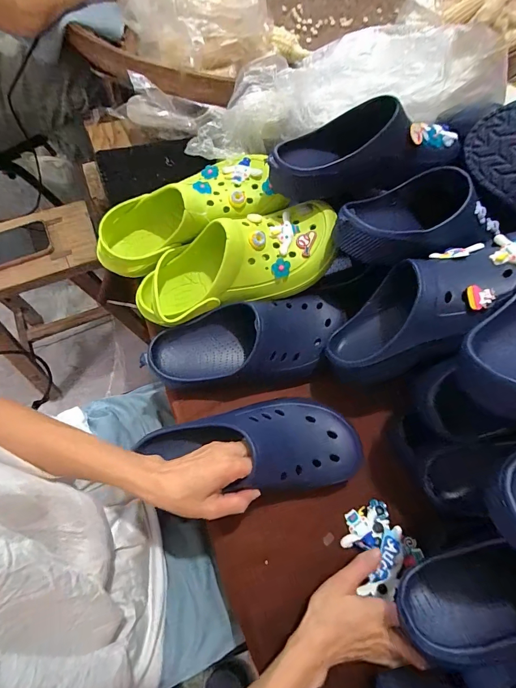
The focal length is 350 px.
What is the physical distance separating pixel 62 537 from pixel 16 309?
992 millimetres

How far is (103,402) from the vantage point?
0.592 meters

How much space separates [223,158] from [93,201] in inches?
11.45

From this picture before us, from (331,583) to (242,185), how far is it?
0.511m

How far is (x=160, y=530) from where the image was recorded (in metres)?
0.509

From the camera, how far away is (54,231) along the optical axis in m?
0.738

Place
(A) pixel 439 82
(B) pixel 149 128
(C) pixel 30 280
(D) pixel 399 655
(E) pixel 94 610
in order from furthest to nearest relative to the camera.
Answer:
(C) pixel 30 280
(B) pixel 149 128
(A) pixel 439 82
(D) pixel 399 655
(E) pixel 94 610

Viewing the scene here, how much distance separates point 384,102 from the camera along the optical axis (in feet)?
1.366

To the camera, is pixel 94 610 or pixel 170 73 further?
pixel 170 73

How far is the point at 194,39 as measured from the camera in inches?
22.70

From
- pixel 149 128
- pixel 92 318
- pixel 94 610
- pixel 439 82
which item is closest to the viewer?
pixel 94 610

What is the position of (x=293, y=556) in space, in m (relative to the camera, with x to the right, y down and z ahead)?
(0.044, 0.263, 0.429)

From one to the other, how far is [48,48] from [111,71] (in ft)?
0.542

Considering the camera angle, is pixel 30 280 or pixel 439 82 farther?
pixel 30 280

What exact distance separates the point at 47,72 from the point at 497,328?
92.2 centimetres

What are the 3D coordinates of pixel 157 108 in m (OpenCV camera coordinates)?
(-0.163, -0.379, 0.558)

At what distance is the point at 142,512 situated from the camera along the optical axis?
467 mm

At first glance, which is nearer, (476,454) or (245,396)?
(476,454)

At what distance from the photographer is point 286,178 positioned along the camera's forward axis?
42.8 centimetres

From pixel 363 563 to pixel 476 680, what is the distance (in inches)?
7.08

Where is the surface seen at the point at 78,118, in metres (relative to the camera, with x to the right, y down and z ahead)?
(-0.405, -0.508, 0.780)

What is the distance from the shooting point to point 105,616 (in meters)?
0.315

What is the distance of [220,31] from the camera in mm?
571
